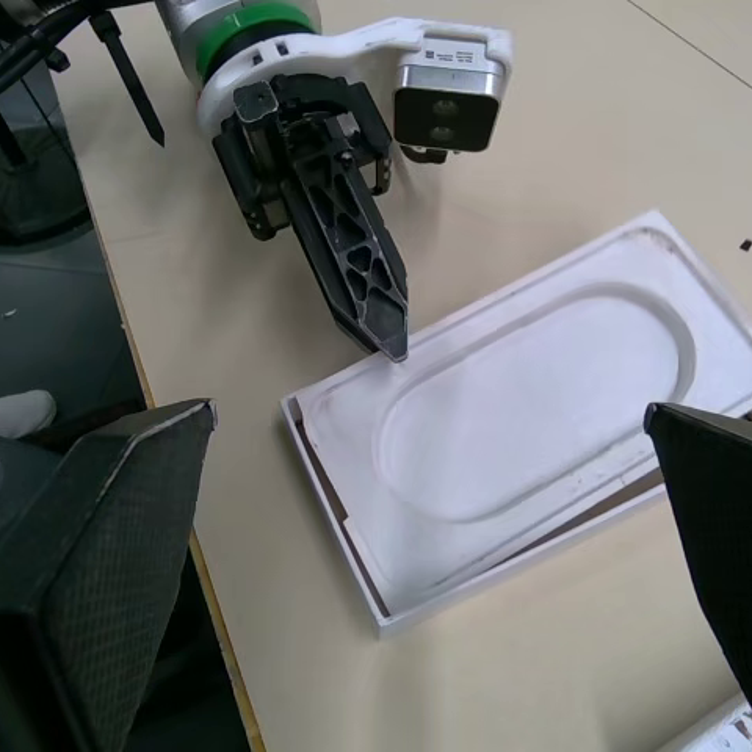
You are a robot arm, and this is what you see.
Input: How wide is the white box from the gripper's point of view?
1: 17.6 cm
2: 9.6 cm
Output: 2
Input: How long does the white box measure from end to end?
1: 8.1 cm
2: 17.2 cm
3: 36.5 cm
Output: 2
